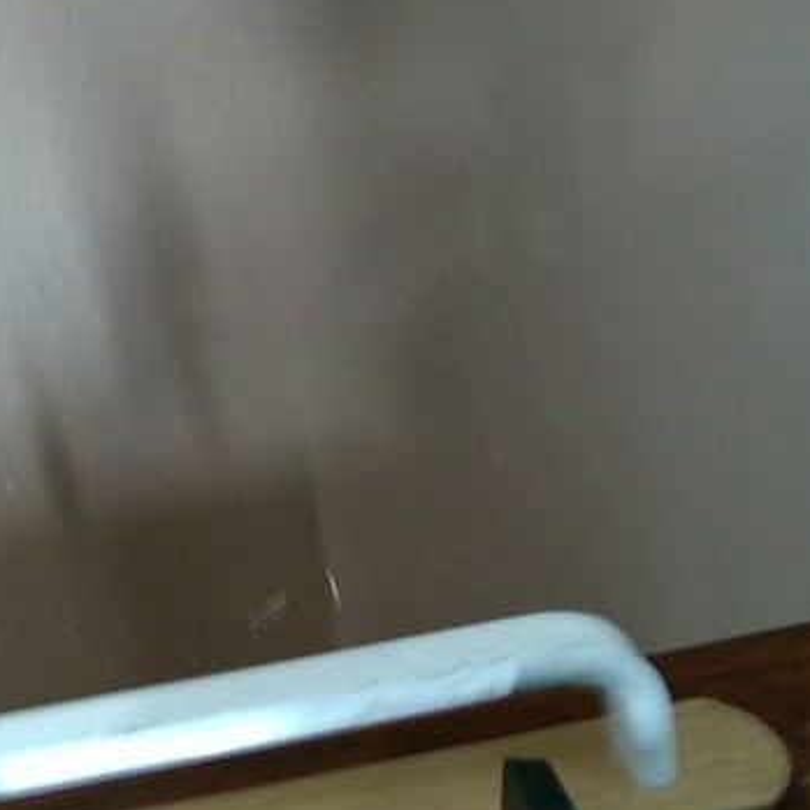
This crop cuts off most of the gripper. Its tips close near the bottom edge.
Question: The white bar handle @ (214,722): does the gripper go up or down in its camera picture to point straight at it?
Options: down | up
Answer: up

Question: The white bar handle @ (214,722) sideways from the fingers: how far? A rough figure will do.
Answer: 3 mm left.

